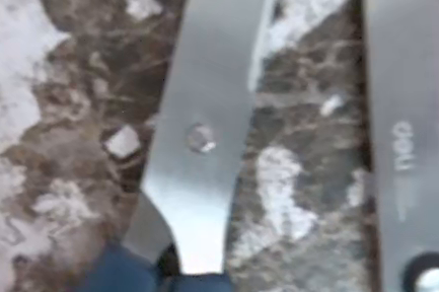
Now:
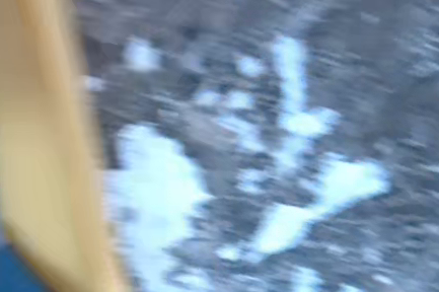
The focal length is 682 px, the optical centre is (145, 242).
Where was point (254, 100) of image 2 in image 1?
out of view
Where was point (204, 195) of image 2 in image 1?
[55, 34]
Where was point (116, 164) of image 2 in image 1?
out of view
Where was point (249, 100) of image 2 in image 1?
out of view
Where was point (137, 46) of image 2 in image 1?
out of view
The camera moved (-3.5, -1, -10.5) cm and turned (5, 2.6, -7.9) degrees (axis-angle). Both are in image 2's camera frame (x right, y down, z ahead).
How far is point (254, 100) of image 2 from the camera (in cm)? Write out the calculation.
Match in image 1: out of view, so can't triangulate
Estimated depth ≈ 21.3 cm
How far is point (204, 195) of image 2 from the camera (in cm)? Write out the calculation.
Match in image 1: (55, 34)
Lens distortion: small, but non-square pixels can throw off triangulation
Estimated depth ≈ 21.8 cm
